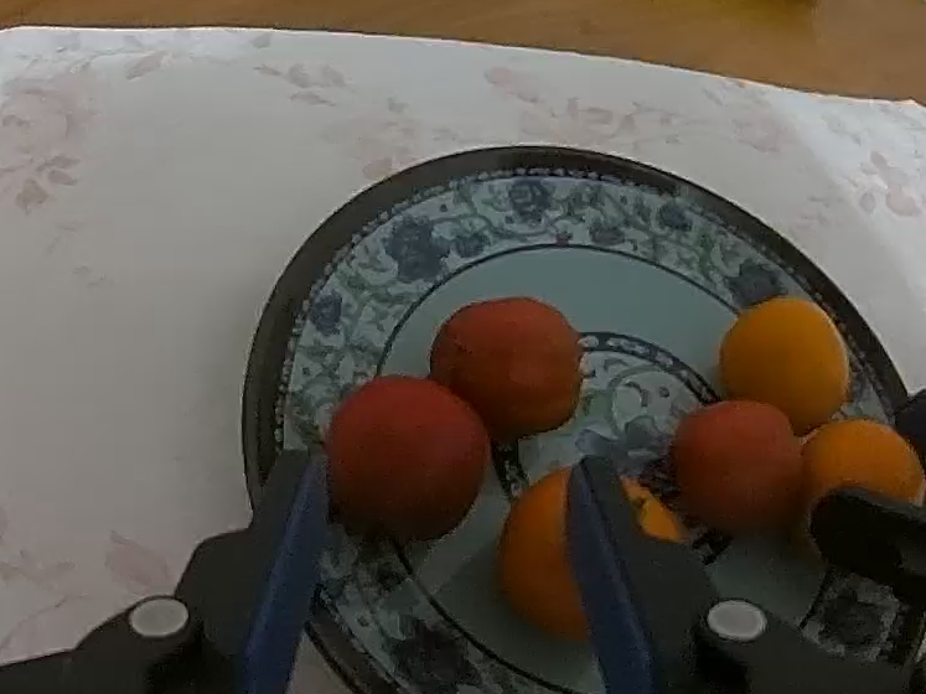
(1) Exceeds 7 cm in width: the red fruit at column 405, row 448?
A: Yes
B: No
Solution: B
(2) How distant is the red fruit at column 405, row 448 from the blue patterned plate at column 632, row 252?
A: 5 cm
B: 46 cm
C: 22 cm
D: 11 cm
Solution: D
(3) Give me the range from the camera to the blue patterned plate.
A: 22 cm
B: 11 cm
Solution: A
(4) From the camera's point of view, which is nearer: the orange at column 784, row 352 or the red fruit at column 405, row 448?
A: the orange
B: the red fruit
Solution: B
